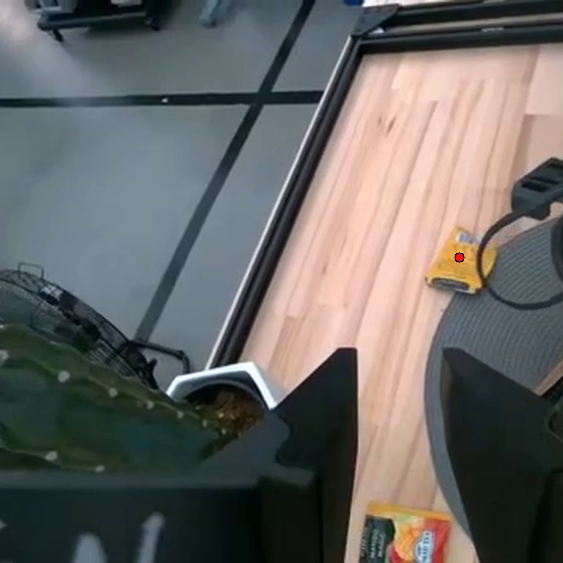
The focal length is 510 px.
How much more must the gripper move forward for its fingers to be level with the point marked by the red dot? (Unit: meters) approximately 0.408 m
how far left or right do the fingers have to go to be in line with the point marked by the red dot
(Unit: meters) right by 0.097 m
